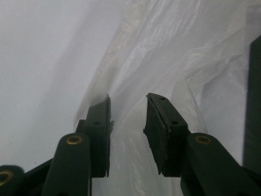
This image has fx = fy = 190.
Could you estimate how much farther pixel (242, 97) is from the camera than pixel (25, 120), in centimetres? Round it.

Approximately 5 cm.

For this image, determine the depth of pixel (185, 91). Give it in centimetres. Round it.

Approximately 15 cm.

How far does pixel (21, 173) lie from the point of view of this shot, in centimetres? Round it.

6 cm.

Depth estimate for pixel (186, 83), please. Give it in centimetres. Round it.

Looks like 16 cm.

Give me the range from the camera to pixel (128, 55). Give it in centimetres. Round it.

It's about 15 cm away.

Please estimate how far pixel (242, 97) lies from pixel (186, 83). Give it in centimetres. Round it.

I get 5 cm.

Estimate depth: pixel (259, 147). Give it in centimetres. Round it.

14 cm or so.

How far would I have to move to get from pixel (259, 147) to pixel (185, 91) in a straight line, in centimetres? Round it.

Somewhere around 6 cm.

